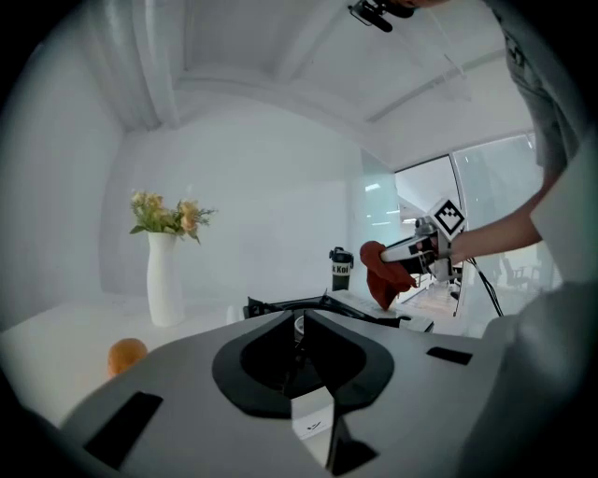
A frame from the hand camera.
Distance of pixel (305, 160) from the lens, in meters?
1.234 meters

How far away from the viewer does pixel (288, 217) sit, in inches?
45.2 inches

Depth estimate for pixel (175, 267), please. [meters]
0.312 meters

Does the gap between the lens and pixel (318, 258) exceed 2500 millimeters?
nope

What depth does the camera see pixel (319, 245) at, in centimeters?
126.5 centimeters

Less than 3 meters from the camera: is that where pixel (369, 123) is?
yep

